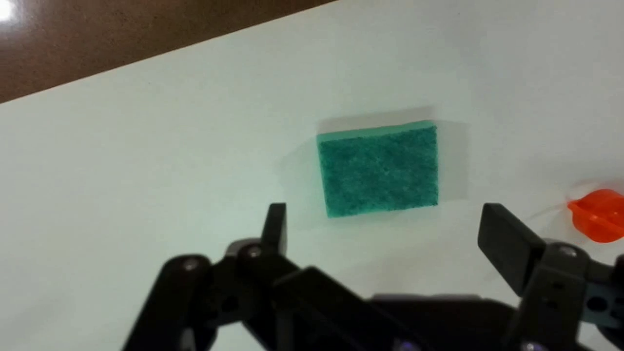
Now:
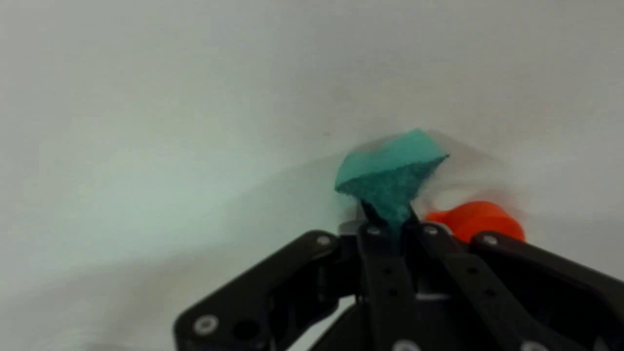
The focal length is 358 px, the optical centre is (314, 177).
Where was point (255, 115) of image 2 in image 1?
[458, 165]
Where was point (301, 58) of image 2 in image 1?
[485, 129]
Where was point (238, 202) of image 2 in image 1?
[445, 217]
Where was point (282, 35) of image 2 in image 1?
[474, 119]
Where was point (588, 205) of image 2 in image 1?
out of view
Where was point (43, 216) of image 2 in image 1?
[332, 242]
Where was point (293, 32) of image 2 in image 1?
[481, 116]
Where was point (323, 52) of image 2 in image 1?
[498, 124]
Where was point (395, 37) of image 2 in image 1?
[541, 108]
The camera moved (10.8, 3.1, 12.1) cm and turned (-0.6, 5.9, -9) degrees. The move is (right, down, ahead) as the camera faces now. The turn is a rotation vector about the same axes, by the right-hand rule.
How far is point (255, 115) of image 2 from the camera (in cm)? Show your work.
In image 1: (458, 165)
Lens distortion: small
With the camera's turn undone = (458, 165) rotated by (0.6, -5.9, 9) degrees = (417, 181)
Shift in x = 417 − 255 = 162 px
Pixels from centre = 417 − 314 = 103 px
Depth = (focal length × move right − pixels from centre × move ahead) / shift = (358 × 10.8 − 103 × 12.1) / 162 = (3866.4 − 1246.3) / 162 = 2620.1 / 162 = 16.2 cm
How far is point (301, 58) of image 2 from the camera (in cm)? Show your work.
In image 1: (485, 129)
Lens distortion: small
With the camera's turn undone = (485, 129) rotated by (0.6, -5.9, 9) degrees = (447, 151)
Shift in x = 447 − 301 = 146 px
Pixels from centre = 447 − 314 = 133 px
Depth = (focal length × move right − pixels from centre × move ahead) / shift = (358 × 10.8 − 133 × 12.1) / 146 = (3866.4 − 1609.3) / 146 = 2257.1 / 146 = 15.5 cm
